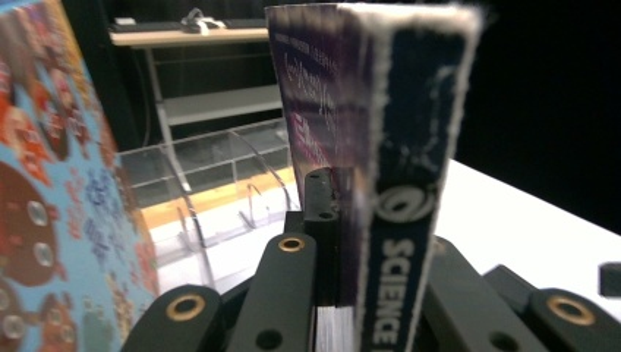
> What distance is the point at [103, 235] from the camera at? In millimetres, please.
That's 213 mm.
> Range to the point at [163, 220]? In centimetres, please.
Depth: 41.9 cm.
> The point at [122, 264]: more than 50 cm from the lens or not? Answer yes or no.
no
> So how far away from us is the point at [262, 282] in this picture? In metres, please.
About 0.063 m from the camera.
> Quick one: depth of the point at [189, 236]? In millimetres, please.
Approximately 409 mm.
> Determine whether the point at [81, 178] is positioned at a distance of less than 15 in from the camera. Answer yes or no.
yes
